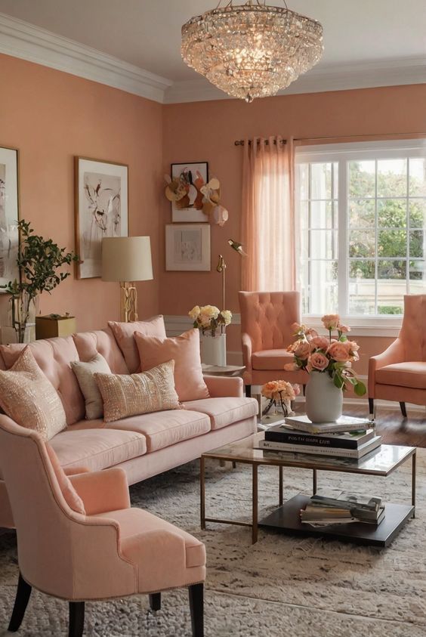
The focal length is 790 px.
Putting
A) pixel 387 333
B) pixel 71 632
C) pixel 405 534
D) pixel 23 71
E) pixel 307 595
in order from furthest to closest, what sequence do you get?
pixel 387 333
pixel 23 71
pixel 405 534
pixel 307 595
pixel 71 632

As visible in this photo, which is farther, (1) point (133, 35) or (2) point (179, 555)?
(1) point (133, 35)

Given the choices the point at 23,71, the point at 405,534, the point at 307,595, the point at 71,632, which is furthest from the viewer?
the point at 23,71

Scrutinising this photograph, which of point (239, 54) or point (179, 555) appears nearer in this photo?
point (179, 555)

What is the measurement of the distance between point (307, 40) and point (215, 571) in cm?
268

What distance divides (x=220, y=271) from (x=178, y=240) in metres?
0.62

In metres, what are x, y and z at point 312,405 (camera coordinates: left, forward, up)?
(-0.50, 3.95, -0.43)

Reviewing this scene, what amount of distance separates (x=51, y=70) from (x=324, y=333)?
3362 millimetres

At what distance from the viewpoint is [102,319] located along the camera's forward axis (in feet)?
23.2

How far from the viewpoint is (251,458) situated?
12.6 feet

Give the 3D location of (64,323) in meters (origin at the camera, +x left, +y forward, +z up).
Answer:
(1.10, 5.85, -0.03)

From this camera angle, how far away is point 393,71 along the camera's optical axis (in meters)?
6.95

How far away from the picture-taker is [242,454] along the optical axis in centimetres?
392

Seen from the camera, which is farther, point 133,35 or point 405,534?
point 133,35

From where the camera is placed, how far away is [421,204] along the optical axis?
7.14 meters

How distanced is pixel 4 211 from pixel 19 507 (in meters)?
3.48

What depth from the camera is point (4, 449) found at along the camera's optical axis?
2.68 m

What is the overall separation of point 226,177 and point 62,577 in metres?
5.58

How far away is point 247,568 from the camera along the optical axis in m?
3.47

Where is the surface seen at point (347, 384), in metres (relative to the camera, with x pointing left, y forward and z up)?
(-0.69, 4.02, -0.33)

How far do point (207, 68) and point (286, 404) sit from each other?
206 cm

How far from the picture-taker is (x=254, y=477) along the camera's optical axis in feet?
12.4

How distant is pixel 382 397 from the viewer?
20.3 ft
